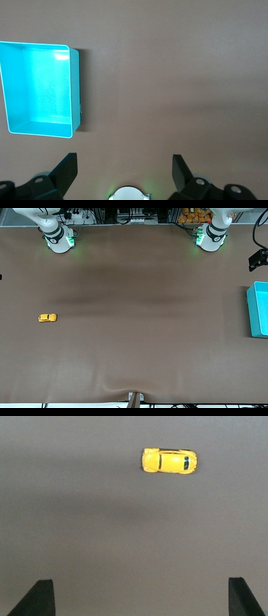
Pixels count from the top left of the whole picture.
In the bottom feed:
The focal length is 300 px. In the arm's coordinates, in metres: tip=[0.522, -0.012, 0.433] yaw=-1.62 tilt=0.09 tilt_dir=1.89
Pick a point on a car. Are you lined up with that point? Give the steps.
Car: at (169, 460)
Where the gripper would land: (173, 473)
Offset right in the image ≈ -0.007 m
Offset up in the image ≈ 0.027 m
Image right, in the arm's axes = (cos(yaw), sin(yaw)) = (cos(-1.62), sin(-1.62)) = (-0.049, -0.999)
Image up, in the arm's axes = (-sin(yaw), cos(yaw)) = (0.999, -0.049)
Move = offset right × image right + offset up × image up = -0.007 × (-0.049, -0.999) + 0.027 × (0.999, -0.049) = (0.027, 0.006) m
New position = tip + move = (0.522, -0.012) + (0.027, 0.006) = (0.549, -0.006) m
Length of the move = √(0.027² + 0.006²) = 0.028 m
Lined up (within 0.02 m)? 0.028 ≥ 0.02, so no
